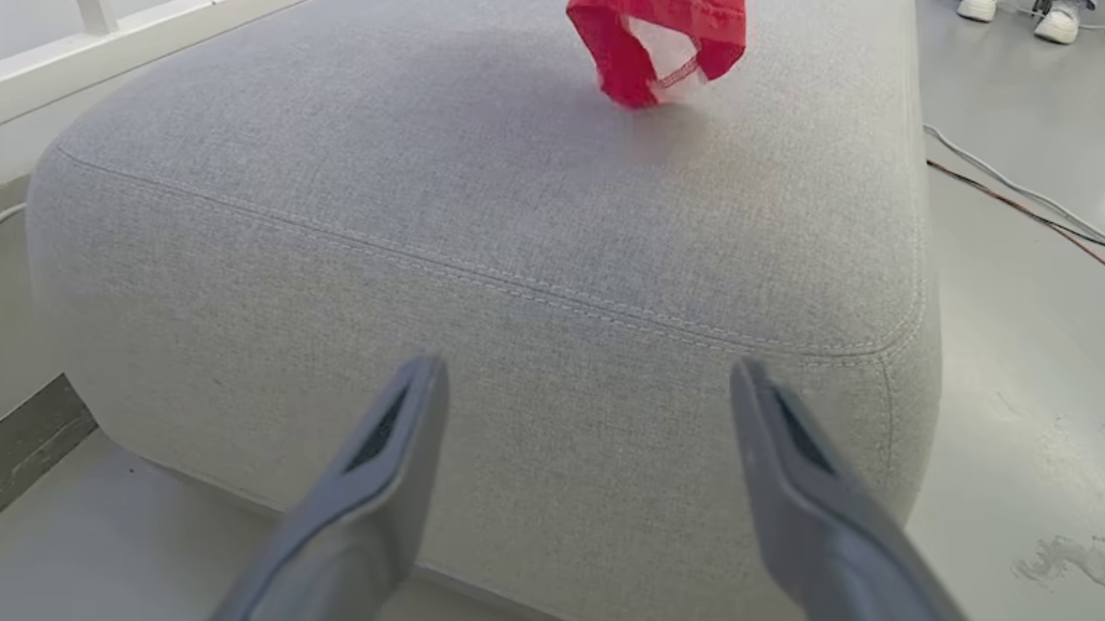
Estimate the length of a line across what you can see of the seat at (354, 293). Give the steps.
True span ≈ 51.6 cm
Edges: (34, 296), (938, 290)
Span in the image = √((938 - 34)² + (296 - 290)²) = 904 px
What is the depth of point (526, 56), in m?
0.451
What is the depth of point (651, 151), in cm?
38.2
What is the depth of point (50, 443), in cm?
59.2
